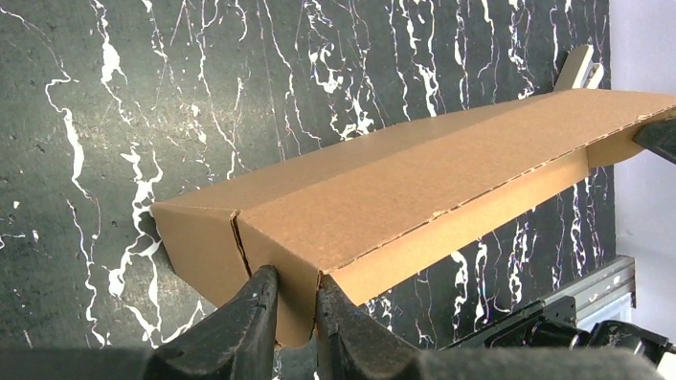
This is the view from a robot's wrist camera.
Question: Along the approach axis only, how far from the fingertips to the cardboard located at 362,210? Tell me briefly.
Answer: 2.9 centimetres from the fingertips.

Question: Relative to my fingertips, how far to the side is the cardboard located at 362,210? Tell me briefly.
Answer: Approximately 2.8 centimetres to the right.

